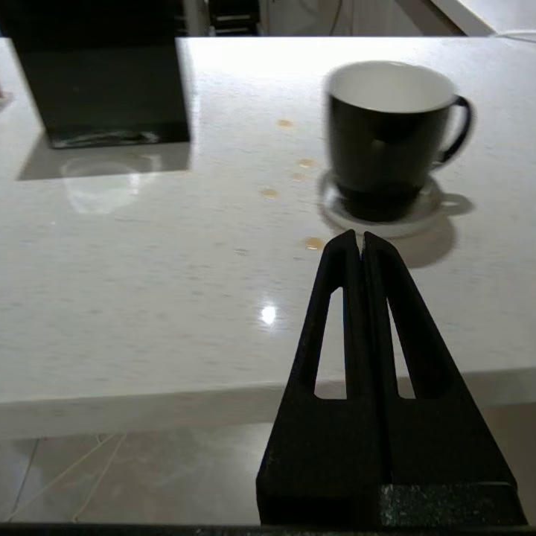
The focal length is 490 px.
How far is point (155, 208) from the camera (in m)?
0.40
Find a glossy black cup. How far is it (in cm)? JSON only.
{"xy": [391, 99], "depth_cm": 37.0}
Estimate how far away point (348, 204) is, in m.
0.38
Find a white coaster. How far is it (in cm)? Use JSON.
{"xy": [421, 217], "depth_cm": 37.4}
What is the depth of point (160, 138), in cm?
47.0
